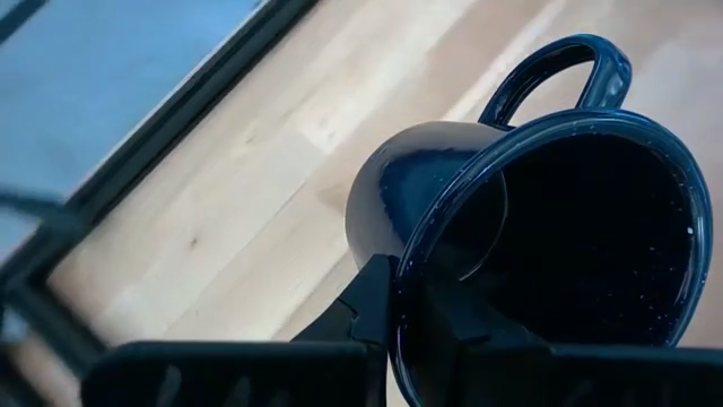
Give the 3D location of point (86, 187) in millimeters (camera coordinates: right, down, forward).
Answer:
(-220, -16, 286)

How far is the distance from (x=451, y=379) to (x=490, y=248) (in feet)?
0.336

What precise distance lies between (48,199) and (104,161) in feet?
0.188

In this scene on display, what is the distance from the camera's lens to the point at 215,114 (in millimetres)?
305

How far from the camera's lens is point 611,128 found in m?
0.088

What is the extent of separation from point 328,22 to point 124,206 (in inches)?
9.03

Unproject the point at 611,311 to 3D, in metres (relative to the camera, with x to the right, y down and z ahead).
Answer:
(0.084, 0.035, 0.123)

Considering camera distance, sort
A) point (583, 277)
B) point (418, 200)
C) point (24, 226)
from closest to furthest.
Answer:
point (418, 200) → point (583, 277) → point (24, 226)

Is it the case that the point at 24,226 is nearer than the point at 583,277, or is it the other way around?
the point at 583,277

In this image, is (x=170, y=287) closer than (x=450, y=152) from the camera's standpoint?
No

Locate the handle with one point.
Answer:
(562, 65)

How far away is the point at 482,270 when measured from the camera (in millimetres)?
158

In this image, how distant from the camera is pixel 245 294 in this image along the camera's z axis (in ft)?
0.924

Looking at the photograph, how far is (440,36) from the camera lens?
1.029 ft

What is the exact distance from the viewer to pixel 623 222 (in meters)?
0.121

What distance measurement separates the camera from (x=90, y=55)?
320 millimetres

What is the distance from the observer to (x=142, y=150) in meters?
0.293

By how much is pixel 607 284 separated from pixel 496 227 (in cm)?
4.5
